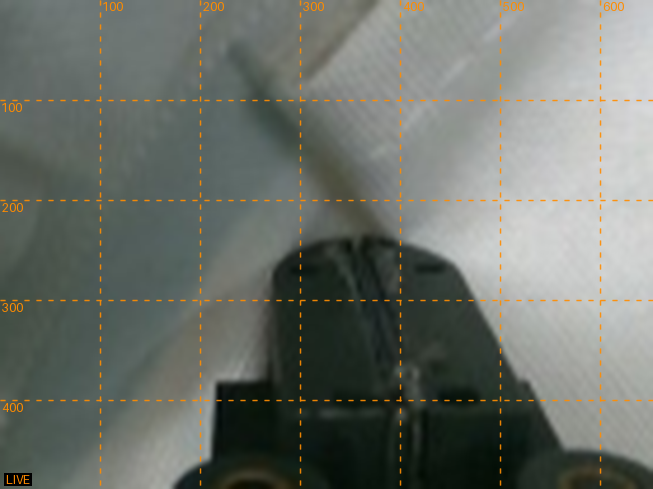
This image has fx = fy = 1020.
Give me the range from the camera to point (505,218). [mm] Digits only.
133
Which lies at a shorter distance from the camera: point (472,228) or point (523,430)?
point (523,430)
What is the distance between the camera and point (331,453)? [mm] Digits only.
79
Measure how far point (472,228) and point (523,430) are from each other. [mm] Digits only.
57
